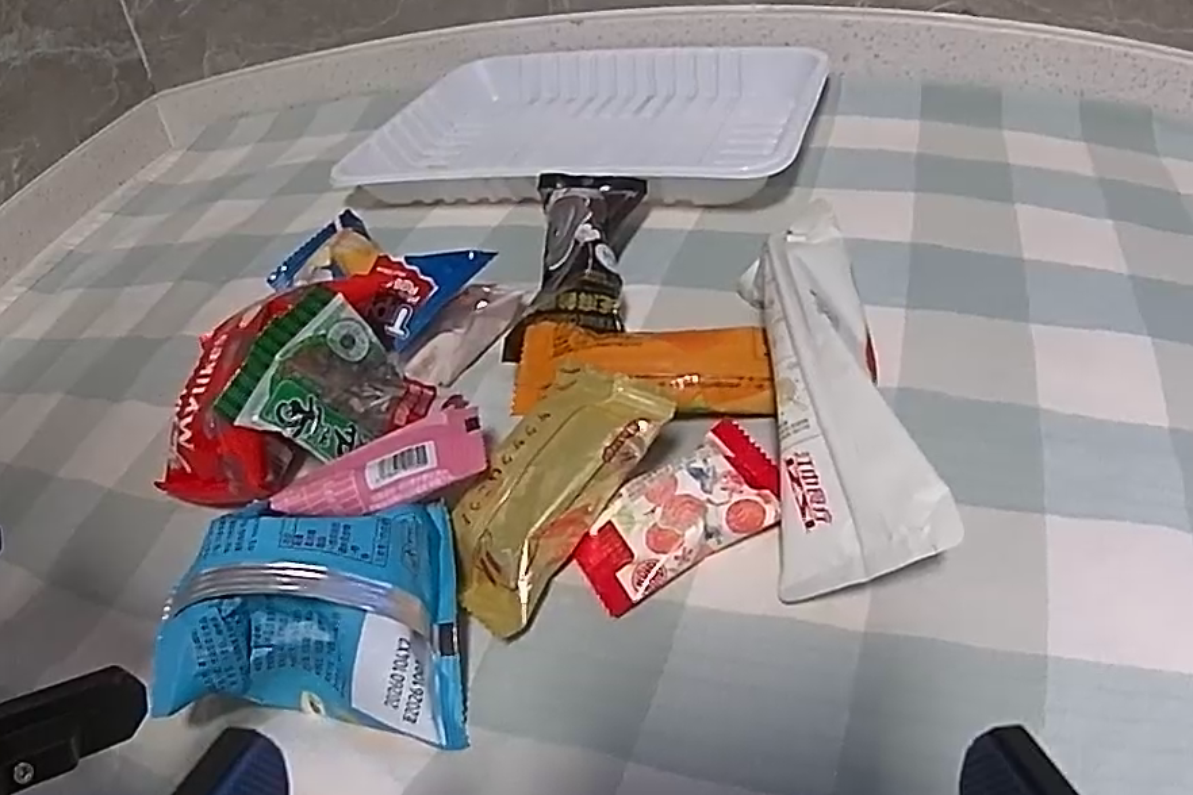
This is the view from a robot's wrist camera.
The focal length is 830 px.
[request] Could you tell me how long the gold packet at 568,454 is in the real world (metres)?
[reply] Around 0.087m long.
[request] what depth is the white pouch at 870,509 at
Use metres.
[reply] Roughly 0.231m from the viewpoint.
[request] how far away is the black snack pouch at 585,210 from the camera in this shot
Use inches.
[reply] The camera is 13.9in from the black snack pouch at 585,210.
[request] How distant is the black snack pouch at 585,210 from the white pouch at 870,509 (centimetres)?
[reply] Best guess: 19.8cm.
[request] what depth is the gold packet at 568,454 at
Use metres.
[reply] Depth: 0.253m.
